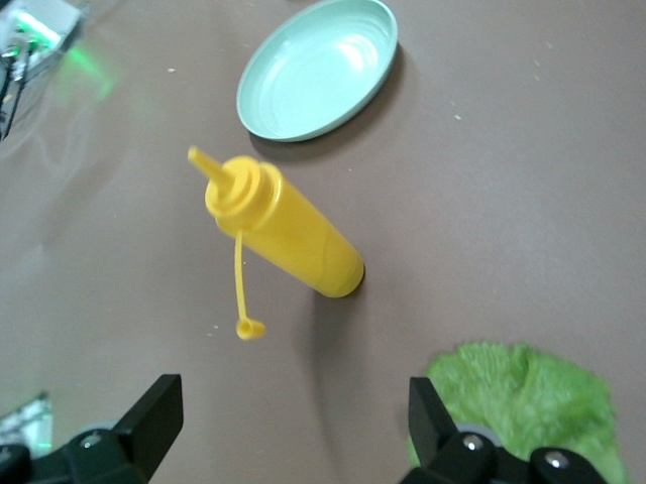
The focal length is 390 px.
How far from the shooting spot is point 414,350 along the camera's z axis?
282 millimetres

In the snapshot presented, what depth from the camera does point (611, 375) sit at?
8.83 inches

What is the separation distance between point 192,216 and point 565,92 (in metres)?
0.389

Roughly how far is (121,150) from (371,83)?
1.365 ft

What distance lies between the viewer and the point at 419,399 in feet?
0.430

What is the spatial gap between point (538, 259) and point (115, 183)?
0.556 metres

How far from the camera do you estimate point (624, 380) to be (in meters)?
0.221

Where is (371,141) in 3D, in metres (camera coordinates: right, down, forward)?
(0.045, -0.099, 0.380)

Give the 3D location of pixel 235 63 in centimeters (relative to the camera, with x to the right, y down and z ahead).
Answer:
(-12.8, -25.7, 55.2)

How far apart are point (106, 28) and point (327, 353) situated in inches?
35.85

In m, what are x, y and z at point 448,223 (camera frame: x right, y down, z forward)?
(0.097, -0.016, 0.309)

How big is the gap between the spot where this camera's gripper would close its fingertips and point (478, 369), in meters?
0.143

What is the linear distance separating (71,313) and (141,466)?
0.466 m

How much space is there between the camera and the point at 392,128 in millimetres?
375

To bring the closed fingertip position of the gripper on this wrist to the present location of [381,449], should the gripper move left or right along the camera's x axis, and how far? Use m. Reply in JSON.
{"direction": "right", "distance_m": 0.049}

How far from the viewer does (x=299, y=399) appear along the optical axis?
1.009 feet

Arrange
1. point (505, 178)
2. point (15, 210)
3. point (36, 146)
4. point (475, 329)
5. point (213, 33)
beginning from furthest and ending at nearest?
1. point (36, 146)
2. point (15, 210)
3. point (213, 33)
4. point (505, 178)
5. point (475, 329)

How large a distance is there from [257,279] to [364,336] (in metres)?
0.126

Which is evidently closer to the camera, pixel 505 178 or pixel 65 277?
pixel 505 178

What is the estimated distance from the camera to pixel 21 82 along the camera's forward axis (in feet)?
3.058

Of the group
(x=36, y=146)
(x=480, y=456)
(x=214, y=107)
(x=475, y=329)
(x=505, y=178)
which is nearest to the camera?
(x=480, y=456)

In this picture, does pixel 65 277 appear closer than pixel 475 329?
No

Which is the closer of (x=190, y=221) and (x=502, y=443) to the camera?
(x=502, y=443)

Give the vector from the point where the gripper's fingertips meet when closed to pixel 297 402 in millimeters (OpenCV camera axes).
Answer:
(-11, 66, 143)

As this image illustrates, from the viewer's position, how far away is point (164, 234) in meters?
0.471

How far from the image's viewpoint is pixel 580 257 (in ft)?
0.840

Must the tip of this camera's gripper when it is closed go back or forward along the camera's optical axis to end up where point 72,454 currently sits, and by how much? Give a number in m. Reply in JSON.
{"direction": "back", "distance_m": 0.064}
